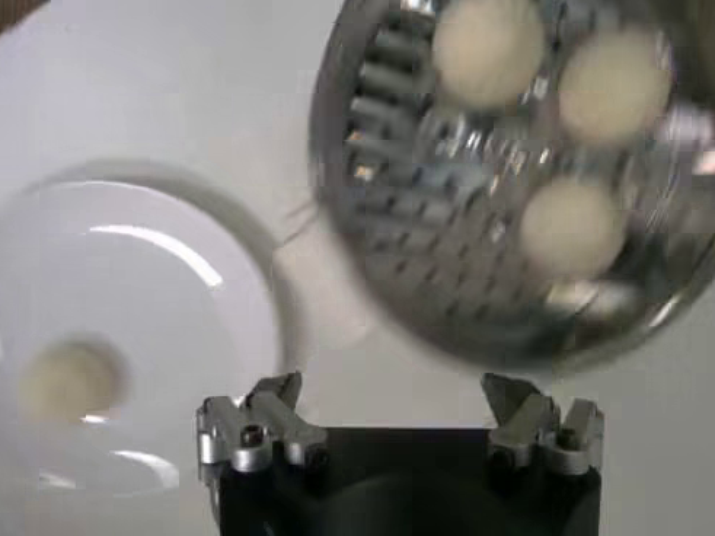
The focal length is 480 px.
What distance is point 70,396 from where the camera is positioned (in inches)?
18.77

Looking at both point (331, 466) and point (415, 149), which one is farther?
point (415, 149)

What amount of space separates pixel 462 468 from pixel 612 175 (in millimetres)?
302

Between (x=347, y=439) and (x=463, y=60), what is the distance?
0.25 metres

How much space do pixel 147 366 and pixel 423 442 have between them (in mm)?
403

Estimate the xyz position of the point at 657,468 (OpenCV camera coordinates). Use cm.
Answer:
(38.6, 25.7, 59.6)

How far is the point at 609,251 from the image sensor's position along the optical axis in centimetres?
33.1

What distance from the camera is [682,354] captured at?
56.0cm

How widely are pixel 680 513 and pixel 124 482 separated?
689mm

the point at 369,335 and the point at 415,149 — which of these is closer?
the point at 415,149

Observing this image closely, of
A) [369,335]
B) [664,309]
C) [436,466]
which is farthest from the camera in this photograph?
[369,335]

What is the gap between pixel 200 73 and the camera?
442 mm

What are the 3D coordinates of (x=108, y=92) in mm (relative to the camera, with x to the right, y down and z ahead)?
(-225, -159, 435)

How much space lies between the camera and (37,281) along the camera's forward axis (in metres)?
0.46

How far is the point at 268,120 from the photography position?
457mm

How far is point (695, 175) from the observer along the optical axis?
34.1 cm

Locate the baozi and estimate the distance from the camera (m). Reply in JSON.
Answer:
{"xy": [70, 379], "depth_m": 0.474}

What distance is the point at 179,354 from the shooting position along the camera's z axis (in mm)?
485
